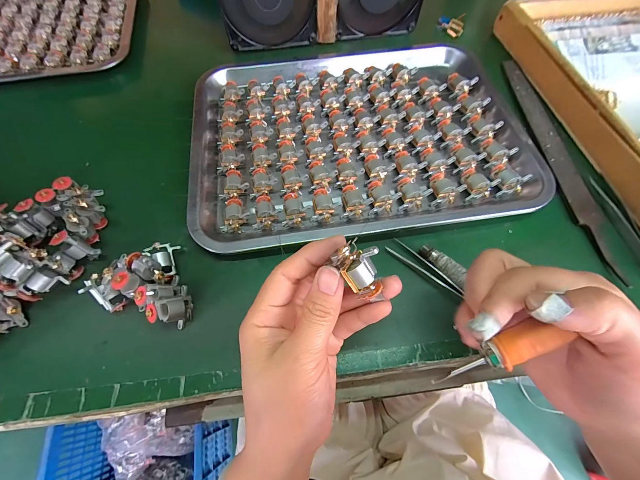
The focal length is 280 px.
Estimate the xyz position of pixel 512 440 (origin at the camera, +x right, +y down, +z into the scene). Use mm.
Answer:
(226, 235, 333)

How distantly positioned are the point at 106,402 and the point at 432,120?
405mm

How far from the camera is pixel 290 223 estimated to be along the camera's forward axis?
26.6 cm

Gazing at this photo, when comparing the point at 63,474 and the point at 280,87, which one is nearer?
the point at 280,87

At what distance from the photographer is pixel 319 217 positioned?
0.878 feet

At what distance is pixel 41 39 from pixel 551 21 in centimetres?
70.0

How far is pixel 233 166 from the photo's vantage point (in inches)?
11.56

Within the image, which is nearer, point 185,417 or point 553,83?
point 185,417

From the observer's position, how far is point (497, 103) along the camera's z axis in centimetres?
32.9

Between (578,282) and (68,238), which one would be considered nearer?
(578,282)

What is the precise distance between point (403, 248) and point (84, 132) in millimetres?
382

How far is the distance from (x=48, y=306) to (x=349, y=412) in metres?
0.341

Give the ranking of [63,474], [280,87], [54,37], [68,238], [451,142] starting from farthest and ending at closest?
1. [63,474]
2. [54,37]
3. [280,87]
4. [451,142]
5. [68,238]

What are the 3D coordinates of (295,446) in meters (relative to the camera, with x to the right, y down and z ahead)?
(-0.013, 0.105, 0.145)

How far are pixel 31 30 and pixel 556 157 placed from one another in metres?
0.701

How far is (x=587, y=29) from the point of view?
367 mm

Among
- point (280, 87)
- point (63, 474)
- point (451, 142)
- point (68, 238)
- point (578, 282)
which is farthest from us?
point (63, 474)

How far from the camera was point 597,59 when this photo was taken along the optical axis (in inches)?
13.10

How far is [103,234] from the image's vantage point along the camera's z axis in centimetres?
27.2

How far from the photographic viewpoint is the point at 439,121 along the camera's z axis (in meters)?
0.324

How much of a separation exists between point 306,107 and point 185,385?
0.300 metres

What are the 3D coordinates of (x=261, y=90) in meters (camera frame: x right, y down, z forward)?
(-0.071, -0.180, 0.342)

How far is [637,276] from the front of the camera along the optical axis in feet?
0.810
